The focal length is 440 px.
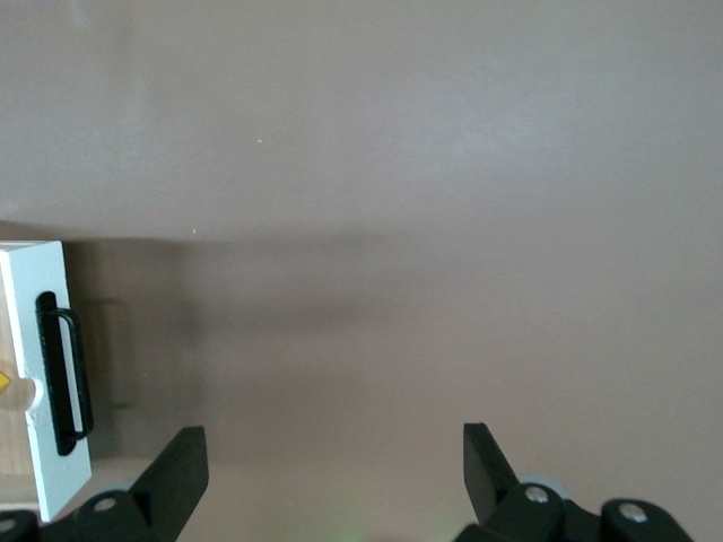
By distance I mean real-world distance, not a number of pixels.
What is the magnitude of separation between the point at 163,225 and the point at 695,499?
839mm

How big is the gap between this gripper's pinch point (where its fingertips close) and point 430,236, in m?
0.434

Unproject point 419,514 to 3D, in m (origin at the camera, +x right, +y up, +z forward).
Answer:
(0.084, -0.368, 0.661)

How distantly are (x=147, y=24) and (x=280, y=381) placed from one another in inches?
20.02

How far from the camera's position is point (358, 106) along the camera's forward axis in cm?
54.8

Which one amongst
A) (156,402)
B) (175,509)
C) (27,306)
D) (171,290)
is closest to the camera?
(175,509)

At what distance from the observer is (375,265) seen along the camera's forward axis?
0.588 metres

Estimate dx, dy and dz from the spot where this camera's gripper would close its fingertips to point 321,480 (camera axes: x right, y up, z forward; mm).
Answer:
(-55, -259, 503)

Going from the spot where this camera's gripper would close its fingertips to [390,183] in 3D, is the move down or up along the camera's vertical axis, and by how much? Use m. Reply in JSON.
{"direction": "up", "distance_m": 0.175}

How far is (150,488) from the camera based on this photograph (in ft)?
0.374

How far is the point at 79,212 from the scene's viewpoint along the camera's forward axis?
0.615m

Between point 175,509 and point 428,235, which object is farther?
point 428,235

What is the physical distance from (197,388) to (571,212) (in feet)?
1.905

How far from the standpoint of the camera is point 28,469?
22.55 inches

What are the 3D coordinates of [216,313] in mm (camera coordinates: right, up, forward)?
(-212, -58, 627)

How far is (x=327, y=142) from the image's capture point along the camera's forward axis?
0.561 metres

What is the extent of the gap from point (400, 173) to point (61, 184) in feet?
1.555

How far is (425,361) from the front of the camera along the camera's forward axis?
1.999 ft

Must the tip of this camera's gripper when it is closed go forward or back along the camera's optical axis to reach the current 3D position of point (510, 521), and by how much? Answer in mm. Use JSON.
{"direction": "back", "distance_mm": 68}

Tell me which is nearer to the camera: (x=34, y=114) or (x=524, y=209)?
(x=524, y=209)

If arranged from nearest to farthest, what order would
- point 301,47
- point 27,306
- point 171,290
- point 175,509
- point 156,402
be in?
point 175,509 < point 27,306 < point 301,47 < point 171,290 < point 156,402

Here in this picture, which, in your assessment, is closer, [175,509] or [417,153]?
[175,509]

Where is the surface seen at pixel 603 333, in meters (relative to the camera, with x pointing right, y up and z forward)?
(0.317, -0.081, 0.575)

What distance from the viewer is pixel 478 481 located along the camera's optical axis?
0.134 m

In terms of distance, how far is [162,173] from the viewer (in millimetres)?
591

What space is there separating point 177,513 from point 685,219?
2.046 ft

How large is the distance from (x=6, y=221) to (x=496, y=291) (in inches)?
27.68
